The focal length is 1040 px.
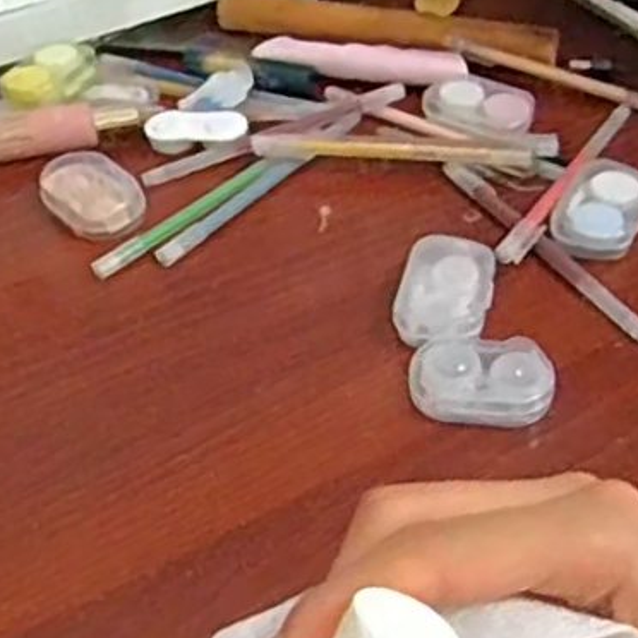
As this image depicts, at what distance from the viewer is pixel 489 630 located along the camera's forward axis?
213 millimetres

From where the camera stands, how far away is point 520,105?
1.819ft

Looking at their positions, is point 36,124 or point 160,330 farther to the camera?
point 36,124

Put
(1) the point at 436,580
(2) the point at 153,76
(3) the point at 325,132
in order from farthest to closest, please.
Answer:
(2) the point at 153,76 → (3) the point at 325,132 → (1) the point at 436,580

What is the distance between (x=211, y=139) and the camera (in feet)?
1.878

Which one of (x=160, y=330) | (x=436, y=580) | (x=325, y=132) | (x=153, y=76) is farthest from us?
(x=153, y=76)

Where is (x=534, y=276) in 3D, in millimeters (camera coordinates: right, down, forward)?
(102, -20, 489)

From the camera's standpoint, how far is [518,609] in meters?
0.216

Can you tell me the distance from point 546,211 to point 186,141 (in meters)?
0.203

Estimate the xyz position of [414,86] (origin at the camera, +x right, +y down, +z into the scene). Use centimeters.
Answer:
(5.4, -13.2, 58.6)

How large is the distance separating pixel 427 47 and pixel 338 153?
0.325 feet

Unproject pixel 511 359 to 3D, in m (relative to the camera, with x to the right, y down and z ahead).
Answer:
(0.080, 0.017, 0.429)

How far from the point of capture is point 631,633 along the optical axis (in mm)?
208

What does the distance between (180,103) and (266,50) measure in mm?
61

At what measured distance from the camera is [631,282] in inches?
19.48

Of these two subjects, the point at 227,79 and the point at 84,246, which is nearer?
the point at 84,246

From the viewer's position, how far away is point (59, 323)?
1.621ft

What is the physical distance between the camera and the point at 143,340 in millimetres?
488

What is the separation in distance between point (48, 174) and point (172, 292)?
100mm

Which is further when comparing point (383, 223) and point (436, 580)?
point (383, 223)

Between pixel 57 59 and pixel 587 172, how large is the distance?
30.8 centimetres

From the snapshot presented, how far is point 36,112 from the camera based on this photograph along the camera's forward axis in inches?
22.54

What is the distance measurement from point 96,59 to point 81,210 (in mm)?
145
